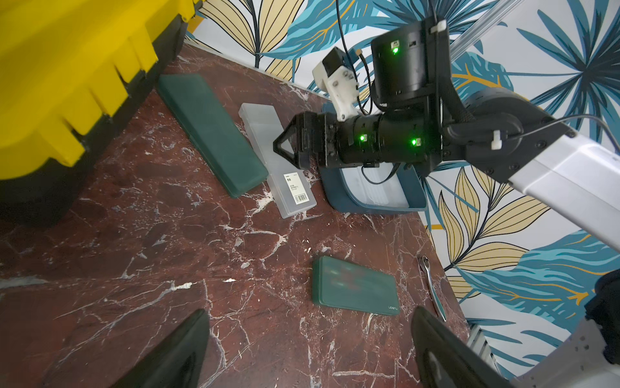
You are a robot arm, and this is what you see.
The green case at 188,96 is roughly 73 millimeters across.
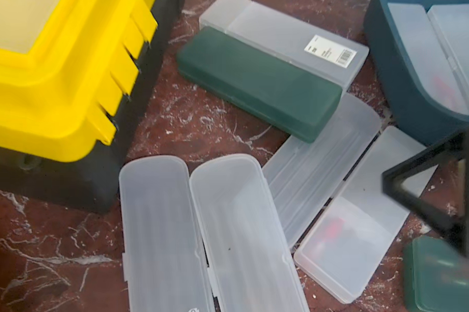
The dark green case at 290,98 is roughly 73 millimeters across.
